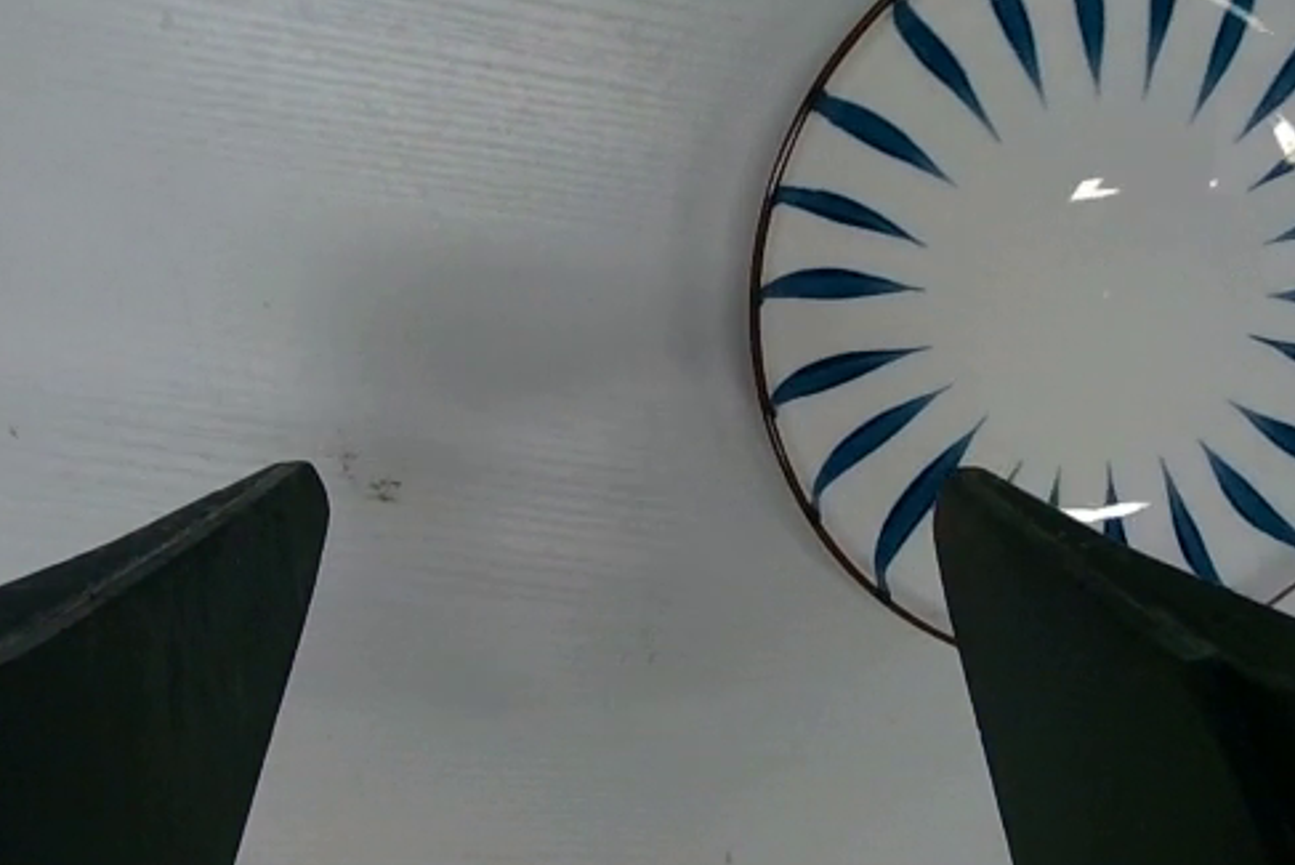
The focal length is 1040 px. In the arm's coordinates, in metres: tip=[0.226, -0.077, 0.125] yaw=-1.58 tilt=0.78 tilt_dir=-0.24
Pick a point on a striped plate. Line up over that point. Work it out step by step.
Striped plate: at (1107, 219)
Spot straight below the gripper: (546, 379)
Error right in the image ≈ 0.151 m
Error up in the image ≈ 0.040 m
Image right, in the arm's axes = (cos(yaw), sin(yaw)) = (cos(-1.58), sin(-1.58)) = (-0.009, -1.000)
Image up, in the arm's axes = (-sin(yaw), cos(yaw)) = (1.000, -0.009)
Move = error right × image right + error up × image up = 0.151 × (-0.009, -1.000) + 0.040 × (1.000, -0.009) = (0.039, -0.151) m
New position = tip + move = (0.226, -0.077) + (0.039, -0.151) = (0.265, -0.228) m
Length of the move = √(0.039² + (-0.151)²) = 0.156 m
Already lined up (within 0.02 m)? 0.156 ≥ 0.02, so no
